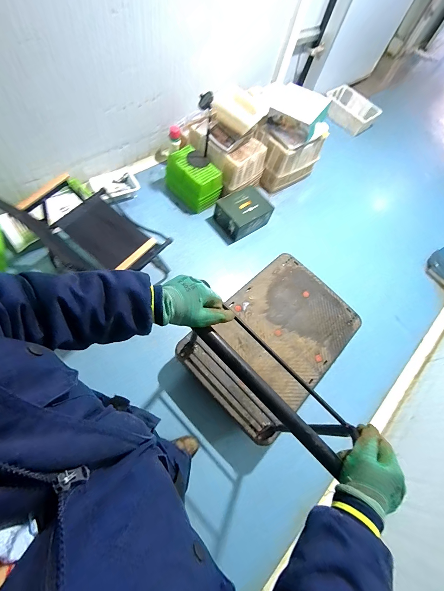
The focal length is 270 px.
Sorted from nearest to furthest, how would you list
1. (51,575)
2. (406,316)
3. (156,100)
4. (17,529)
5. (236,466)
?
(51,575) < (17,529) < (236,466) < (156,100) < (406,316)

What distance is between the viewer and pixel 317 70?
2075 millimetres

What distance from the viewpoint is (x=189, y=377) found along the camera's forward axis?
1.207 m

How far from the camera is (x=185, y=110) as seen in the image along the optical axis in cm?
168.8

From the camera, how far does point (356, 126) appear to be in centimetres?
228.7

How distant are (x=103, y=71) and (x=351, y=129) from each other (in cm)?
198.6

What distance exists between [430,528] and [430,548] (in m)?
0.052

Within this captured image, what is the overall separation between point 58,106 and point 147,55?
49.9 centimetres

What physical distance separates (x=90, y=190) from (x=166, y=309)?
154.1cm

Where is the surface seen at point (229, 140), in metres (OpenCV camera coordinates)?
(0.043, -0.885, 1.561)

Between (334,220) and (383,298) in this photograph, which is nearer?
(383,298)

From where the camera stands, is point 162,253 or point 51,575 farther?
point 162,253

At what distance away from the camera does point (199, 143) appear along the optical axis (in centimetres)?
158.4

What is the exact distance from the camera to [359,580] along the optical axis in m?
0.273

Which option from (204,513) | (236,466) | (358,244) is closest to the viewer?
(204,513)

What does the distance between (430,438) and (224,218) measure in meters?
1.426

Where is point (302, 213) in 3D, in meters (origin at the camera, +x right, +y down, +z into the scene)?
(0.589, -0.592, 1.968)

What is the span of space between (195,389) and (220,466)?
331 millimetres

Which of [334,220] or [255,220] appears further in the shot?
[334,220]

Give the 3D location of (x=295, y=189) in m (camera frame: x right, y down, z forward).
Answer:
(0.538, -0.767, 1.970)

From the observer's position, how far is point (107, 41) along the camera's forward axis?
1181 millimetres

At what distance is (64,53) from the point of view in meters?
1.133

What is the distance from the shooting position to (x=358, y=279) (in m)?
1.865
